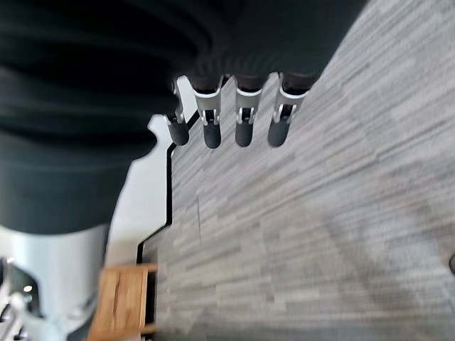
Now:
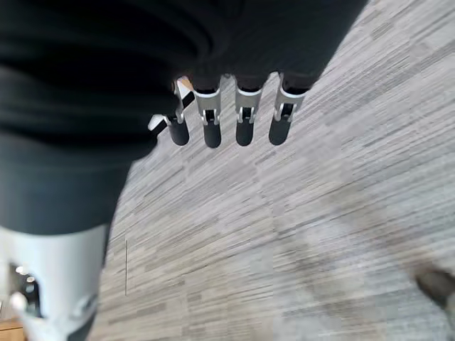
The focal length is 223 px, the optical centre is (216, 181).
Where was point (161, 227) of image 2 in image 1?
[231, 177]
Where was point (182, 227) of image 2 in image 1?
[254, 172]
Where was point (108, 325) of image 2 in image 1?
[185, 270]
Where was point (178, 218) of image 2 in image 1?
[249, 164]
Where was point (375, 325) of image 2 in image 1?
out of view
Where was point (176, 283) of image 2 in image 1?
[250, 226]
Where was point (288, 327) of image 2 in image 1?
[393, 255]
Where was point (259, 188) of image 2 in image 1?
[349, 111]
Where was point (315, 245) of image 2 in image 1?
[430, 158]
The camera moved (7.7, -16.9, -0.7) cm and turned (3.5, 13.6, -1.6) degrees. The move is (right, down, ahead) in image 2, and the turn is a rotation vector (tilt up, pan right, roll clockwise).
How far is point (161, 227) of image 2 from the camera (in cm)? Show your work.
Same point in image 1: (231, 177)
Lens distortion: small
Corrected for the turn = (231, 177) rotated by (-3.5, -13.6, 1.6) degrees = (178, 190)
Shift in y = 190 − 227 = -37 px
Pixels from centre = 190 − 181 = 9 px
Depth = (focal length × move down − pixels from centre × move ahead) / shift = (223 × (-16.9) − 9 × (-0.7)) / (-37) = (-3768.7 − (-6.3)) / (-37) = -3762.4 / (-37) = 101.7 cm
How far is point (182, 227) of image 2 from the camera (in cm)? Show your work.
Same point in image 1: (254, 172)
Lens distortion: small
Corrected for the turn = (254, 172) rotated by (-3.5, -13.6, 1.6) degrees = (201, 186)
Shift in y = 186 − 227 = -41 px
Pixels from centre = 186 − 181 = 5 px
Depth = (focal length × move down − pixels from centre × move ahead) / shift = (223 × (-16.9) − 5 × (-0.7)) / (-41) = (-3768.7 − (-3.5)) / (-41) = -3765.2 / (-41) = 91.8 cm
